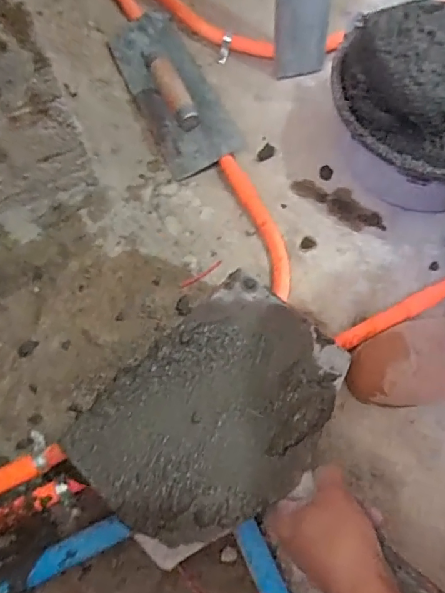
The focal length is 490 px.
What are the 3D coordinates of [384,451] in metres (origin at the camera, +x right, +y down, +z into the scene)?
(0.180, 0.171, 0.542)

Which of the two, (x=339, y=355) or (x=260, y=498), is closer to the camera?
(x=260, y=498)

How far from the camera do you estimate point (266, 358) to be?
0.48 meters

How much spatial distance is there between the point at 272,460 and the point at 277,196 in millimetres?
367

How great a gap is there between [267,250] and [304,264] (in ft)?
0.17

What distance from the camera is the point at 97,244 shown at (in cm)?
62.8

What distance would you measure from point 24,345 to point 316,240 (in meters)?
0.38

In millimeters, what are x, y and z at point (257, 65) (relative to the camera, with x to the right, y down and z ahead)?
(55, -361, 752)

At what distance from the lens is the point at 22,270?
60.3cm

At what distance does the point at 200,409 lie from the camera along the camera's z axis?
1.506ft

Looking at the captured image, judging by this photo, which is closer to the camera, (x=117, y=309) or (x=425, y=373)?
(x=425, y=373)

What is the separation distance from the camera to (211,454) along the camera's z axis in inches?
17.37

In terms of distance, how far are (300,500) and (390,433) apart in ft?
0.61

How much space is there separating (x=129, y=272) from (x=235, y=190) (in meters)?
0.18

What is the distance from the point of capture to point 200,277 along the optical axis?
61.7 cm

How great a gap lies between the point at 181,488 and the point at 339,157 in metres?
0.49

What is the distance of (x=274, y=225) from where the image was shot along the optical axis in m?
0.63

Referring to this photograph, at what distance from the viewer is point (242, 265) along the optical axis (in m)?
0.62

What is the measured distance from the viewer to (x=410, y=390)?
52.0 centimetres

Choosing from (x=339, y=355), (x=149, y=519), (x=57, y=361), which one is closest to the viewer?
(x=149, y=519)

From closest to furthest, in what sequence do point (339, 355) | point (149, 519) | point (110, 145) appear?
point (149, 519)
point (339, 355)
point (110, 145)

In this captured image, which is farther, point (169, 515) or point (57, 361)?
point (57, 361)

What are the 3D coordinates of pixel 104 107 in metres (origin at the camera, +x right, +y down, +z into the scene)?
(-0.170, -0.272, 0.701)
